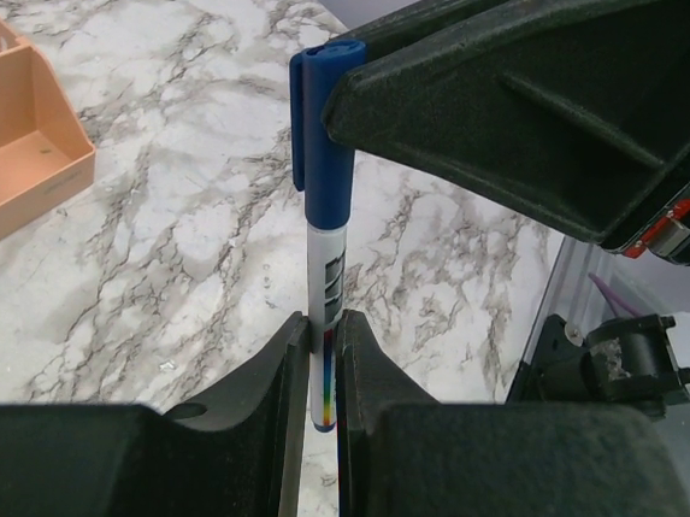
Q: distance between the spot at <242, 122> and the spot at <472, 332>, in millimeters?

Around 326 mm, point to point.

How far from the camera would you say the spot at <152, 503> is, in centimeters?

I'd say 3.5 cm.

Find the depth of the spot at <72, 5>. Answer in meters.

Estimated at 0.452 m.

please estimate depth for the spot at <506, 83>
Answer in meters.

The camera is 0.096 m from the spot at <506, 83>.

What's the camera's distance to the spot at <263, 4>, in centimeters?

58.6 cm from the camera.

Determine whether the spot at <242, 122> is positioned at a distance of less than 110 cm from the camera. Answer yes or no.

Yes.

